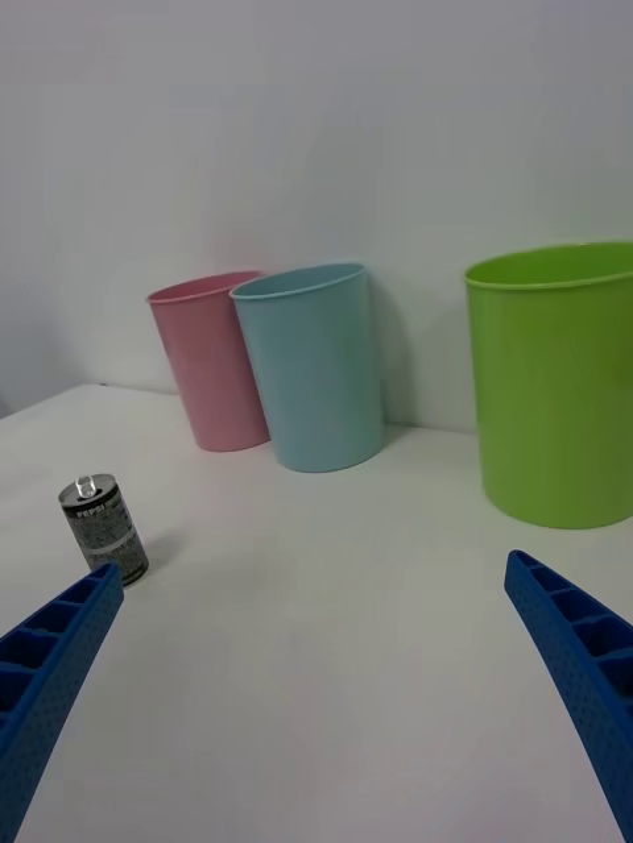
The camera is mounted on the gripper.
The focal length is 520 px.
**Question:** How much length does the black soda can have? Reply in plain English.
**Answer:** The longest measurement of the black soda can is around 11.0 cm.

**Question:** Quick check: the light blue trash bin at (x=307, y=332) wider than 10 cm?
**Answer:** Yes.

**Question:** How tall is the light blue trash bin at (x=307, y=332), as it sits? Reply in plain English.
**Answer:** As it sits, the light blue trash bin at (x=307, y=332) is 22.0 cm tall.

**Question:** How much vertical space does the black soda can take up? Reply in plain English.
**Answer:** In this pose, the height of the black soda can is 10.3 cm.

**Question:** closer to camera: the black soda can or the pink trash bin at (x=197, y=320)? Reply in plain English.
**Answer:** In the depth comparison of the black soda can and the pink trash bin at (x=197, y=320), the closer one is the black soda can.

